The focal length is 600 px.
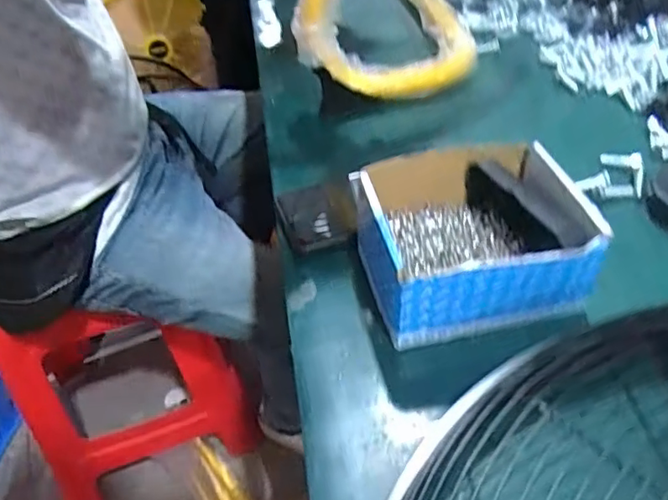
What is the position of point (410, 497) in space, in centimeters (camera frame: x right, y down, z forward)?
(3.6, 11.7, 28.2)

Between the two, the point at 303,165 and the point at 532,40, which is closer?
the point at 303,165

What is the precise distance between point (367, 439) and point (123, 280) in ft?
1.576

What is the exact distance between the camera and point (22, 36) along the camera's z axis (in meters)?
0.575

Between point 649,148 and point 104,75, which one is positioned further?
point 104,75

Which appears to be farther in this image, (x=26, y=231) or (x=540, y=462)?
(x=26, y=231)

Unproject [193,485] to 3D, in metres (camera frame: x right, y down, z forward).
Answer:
(-0.254, 0.425, 1.079)

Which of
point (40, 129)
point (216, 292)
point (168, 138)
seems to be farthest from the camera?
point (168, 138)

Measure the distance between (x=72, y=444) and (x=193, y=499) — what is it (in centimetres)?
23.6

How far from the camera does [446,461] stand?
0.299 m

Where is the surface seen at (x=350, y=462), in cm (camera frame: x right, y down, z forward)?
(0.9, 12.0, 33.8)

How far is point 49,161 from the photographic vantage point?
679mm

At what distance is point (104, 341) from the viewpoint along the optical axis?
1353 millimetres

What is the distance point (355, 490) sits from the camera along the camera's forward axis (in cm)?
32.3

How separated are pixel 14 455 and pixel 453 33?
1.142 meters

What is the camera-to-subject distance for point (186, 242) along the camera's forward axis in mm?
750

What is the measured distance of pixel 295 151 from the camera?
0.547 m

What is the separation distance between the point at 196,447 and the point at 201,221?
1.677ft

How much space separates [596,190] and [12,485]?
1.201 m

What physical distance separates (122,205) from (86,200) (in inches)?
1.80

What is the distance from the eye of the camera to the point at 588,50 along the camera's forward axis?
0.652 m

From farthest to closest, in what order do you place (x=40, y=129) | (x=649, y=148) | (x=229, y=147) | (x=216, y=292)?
(x=229, y=147), (x=216, y=292), (x=40, y=129), (x=649, y=148)

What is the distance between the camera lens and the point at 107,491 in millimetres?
1114
